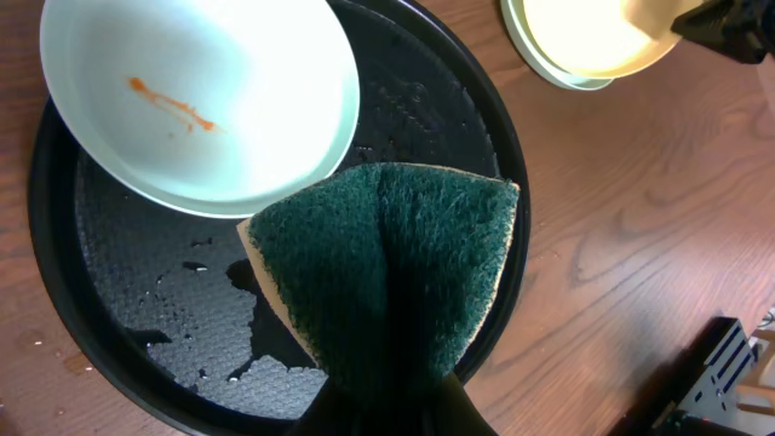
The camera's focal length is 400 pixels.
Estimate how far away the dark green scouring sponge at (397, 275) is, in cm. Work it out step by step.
Physical size ≈ 5.0 cm
Opposite edges: (294, 326), (515, 217)
Size in the image = √((515 − 294)² + (326 − 217)²) = 246 px
Distance = focal length × physical size ÷ size in the image = 400 × 5.0 ÷ 246 = 8.1 cm
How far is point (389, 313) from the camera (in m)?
0.078
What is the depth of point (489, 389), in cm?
34.9
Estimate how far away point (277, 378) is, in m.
0.270
